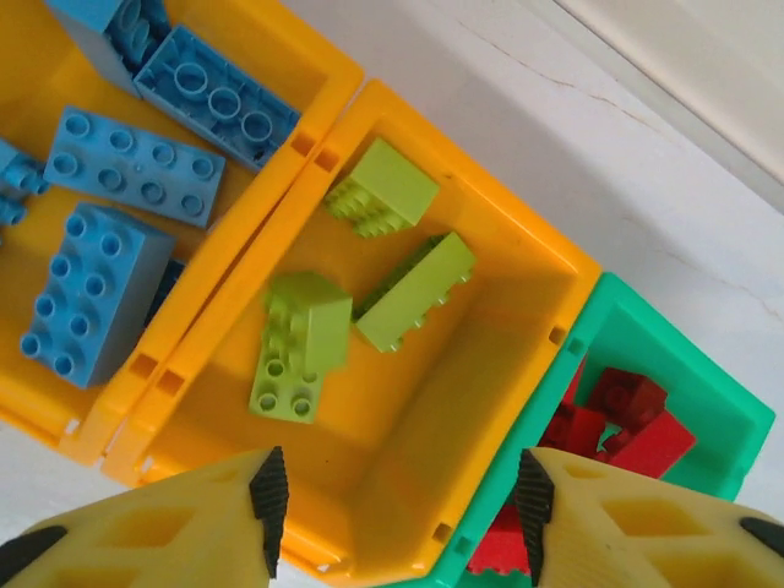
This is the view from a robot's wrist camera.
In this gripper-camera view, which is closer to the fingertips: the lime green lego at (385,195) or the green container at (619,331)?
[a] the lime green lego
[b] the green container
[a]
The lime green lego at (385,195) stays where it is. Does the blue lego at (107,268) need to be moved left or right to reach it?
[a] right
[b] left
[a]
